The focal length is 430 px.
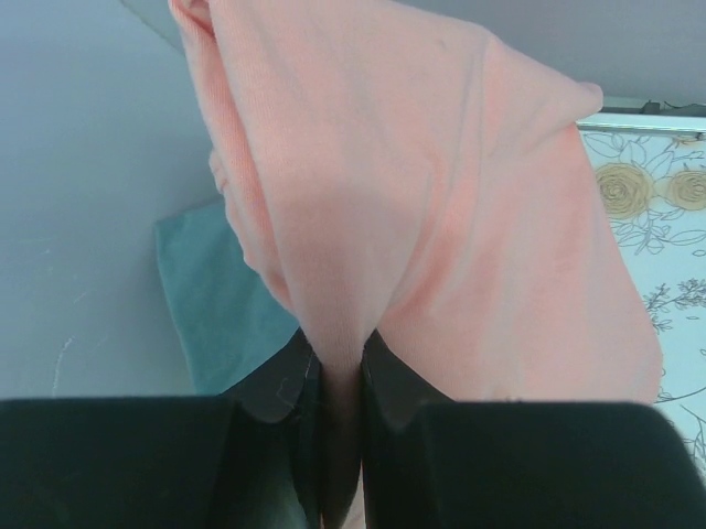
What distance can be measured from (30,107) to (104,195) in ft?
0.216

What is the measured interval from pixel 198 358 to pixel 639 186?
0.323 m

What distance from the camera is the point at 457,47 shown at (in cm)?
17.6

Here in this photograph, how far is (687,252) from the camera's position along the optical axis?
26.2 cm

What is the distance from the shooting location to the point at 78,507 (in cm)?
2.8

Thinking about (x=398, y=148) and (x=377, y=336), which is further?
(x=398, y=148)

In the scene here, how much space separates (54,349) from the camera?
0.269 metres

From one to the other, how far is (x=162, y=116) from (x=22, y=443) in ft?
1.099

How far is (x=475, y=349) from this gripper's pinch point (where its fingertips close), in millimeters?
75

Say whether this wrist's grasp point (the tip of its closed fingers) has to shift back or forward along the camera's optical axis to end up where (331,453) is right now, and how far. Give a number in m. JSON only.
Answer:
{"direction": "back", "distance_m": 0.046}

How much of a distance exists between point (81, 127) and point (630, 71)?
0.334 meters

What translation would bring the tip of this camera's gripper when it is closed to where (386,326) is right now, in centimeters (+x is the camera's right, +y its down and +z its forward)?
(1.8, 0.4, 1.6)

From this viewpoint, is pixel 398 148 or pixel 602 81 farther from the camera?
pixel 602 81

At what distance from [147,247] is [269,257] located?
247 millimetres

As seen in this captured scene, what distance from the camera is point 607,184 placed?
0.282 metres

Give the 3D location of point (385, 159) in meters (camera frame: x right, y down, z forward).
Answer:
(0.014, -0.038, 0.151)

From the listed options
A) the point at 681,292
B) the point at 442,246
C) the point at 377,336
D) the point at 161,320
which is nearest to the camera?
the point at 377,336

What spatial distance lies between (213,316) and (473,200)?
21.1 cm

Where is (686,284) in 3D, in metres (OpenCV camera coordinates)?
(0.208, 0.010, 0.260)

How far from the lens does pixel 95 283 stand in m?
0.289

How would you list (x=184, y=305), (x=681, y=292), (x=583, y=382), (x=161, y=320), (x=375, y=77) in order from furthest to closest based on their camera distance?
(x=161, y=320)
(x=184, y=305)
(x=681, y=292)
(x=583, y=382)
(x=375, y=77)

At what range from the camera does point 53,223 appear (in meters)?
0.256

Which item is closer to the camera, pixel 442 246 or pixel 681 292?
pixel 442 246

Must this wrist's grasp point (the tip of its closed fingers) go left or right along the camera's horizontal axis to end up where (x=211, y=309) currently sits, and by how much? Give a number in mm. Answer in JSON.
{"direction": "left", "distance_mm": 96}

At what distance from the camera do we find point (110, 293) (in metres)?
0.303

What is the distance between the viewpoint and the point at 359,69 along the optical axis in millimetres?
146

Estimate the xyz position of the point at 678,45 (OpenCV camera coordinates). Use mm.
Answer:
(180, -120, 230)
